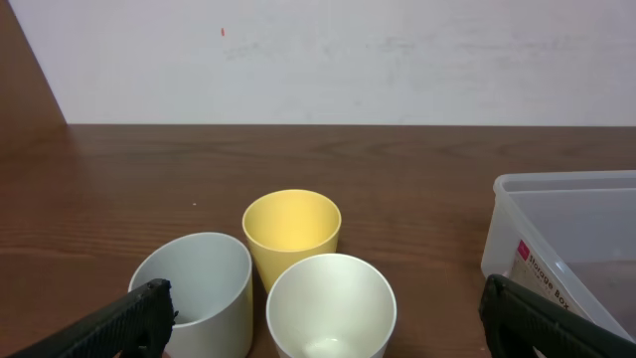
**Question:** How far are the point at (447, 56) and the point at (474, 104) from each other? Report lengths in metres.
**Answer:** 0.104 metres

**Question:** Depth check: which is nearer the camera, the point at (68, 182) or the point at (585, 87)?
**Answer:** the point at (68, 182)

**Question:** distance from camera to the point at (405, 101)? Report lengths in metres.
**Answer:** 0.572 metres

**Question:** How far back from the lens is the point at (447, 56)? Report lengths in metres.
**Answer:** 0.527 metres

